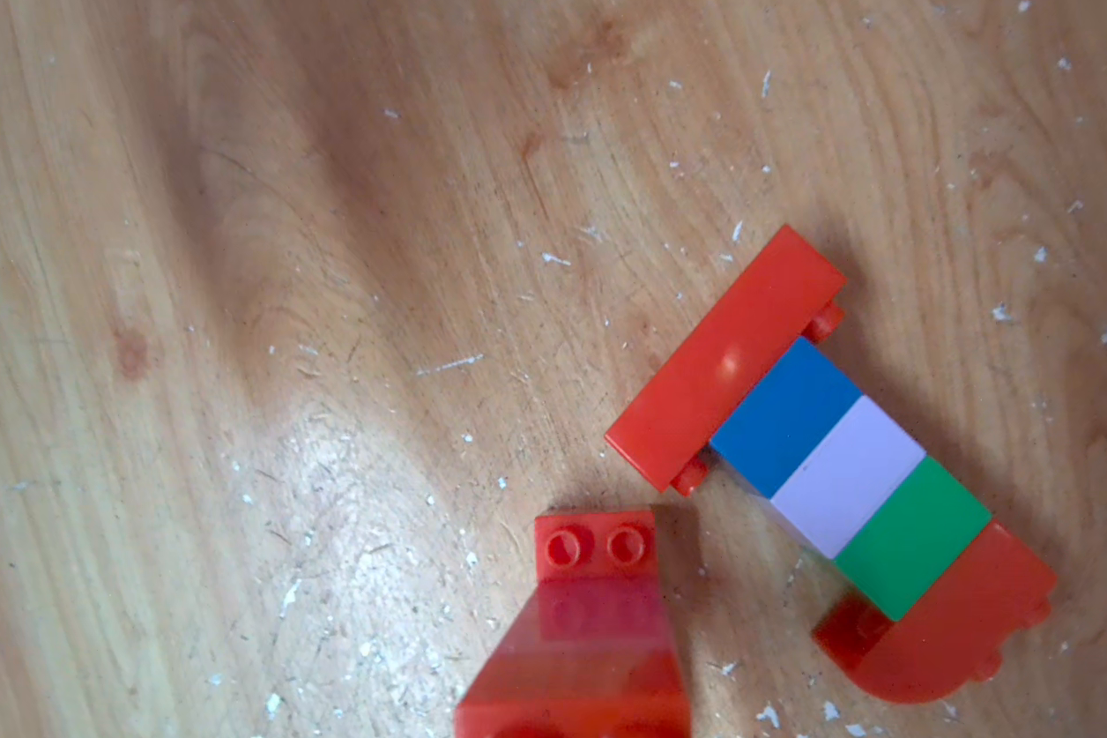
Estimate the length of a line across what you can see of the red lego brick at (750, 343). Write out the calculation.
Physical span ≈ 6.3 cm
Opposite edges: (639, 472), (824, 258)
Apparent span = sqrt((824 - 639)^2 + (472 - 258)^2) = 283 px
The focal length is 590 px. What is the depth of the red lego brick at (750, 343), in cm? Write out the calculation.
Depth = focal length * physical span / apparent span = 590 * 6.3 / 283 = 13.1 cm
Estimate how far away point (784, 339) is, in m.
0.138
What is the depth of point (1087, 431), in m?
0.161
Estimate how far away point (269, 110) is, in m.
0.188
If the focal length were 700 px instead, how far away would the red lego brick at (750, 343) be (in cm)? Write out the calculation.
Depth = focal length * physical span / apparent span = 700 * 6.3 / 283 = 15.6 cm
